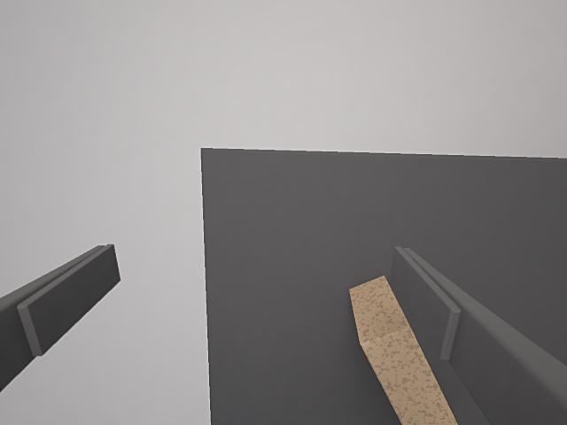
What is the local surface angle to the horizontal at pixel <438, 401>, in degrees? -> 1
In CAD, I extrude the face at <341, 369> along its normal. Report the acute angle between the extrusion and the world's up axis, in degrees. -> 0
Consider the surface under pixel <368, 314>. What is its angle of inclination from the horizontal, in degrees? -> 90
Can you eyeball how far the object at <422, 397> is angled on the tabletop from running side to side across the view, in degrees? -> 62
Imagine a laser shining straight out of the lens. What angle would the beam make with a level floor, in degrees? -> 75
